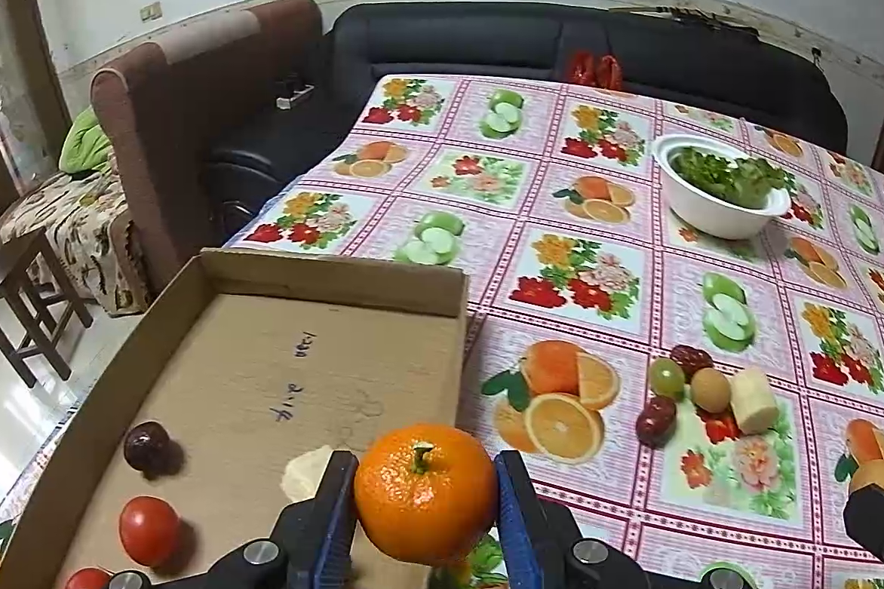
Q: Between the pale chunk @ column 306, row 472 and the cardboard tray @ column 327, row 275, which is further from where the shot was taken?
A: the cardboard tray
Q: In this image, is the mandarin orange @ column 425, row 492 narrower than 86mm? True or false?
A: true
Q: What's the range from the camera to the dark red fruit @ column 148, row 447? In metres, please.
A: 0.217m
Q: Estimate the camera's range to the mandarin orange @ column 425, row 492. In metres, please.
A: 0.101m
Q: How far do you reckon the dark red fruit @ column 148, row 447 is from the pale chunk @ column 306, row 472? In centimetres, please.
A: 9.8cm
